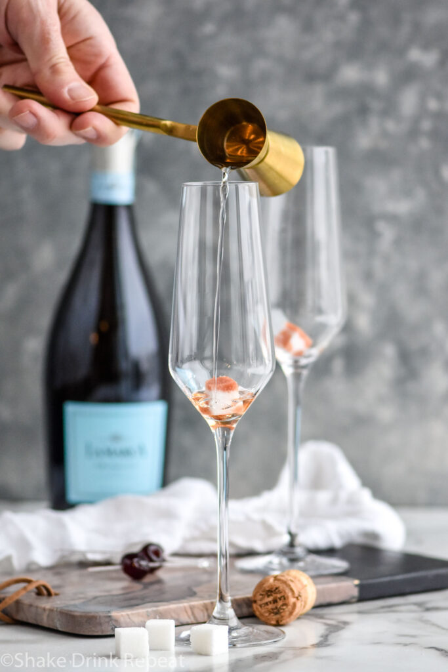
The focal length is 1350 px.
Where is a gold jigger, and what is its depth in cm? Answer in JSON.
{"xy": [250, 146], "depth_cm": 73.1}
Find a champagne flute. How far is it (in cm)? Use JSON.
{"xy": [223, 340], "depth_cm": 67.7}
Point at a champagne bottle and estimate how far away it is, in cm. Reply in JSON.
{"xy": [107, 354], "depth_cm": 104.1}
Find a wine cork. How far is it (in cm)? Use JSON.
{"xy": [283, 597], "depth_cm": 72.8}
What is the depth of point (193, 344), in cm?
68.1
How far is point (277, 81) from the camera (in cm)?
112.7
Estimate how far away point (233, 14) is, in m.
1.12
